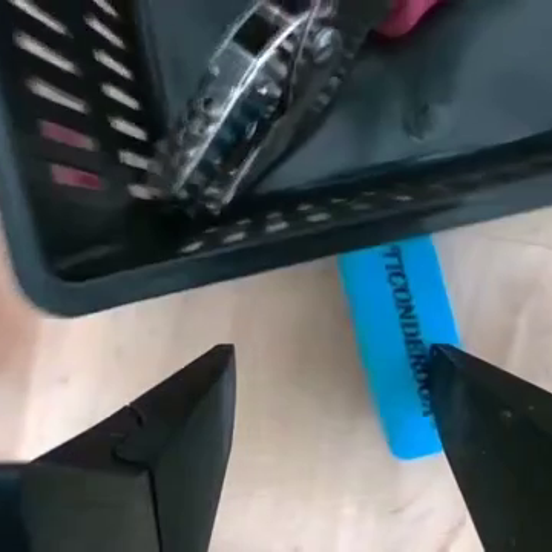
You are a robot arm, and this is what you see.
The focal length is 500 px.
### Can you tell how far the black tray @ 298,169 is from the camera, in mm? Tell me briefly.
It's 117 millimeters away.

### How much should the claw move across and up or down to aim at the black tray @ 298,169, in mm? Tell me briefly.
8 millimeters left and 38 millimeters up to line up with the black tray @ 298,169.

